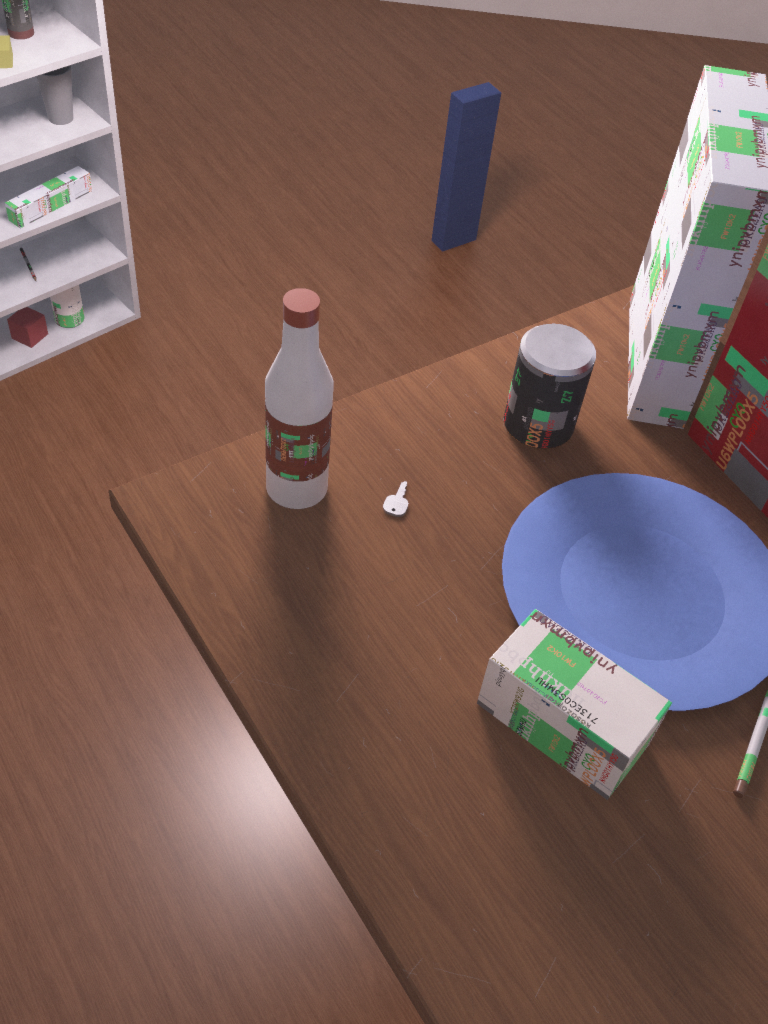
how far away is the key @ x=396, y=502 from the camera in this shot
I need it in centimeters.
106.7 centimetres
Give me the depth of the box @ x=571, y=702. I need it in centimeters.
86.2 centimetres
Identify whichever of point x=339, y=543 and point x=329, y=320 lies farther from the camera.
point x=329, y=320
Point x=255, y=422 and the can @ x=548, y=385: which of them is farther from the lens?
point x=255, y=422
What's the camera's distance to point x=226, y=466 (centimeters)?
108.4 centimetres
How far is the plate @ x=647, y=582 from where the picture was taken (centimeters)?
102.8 centimetres
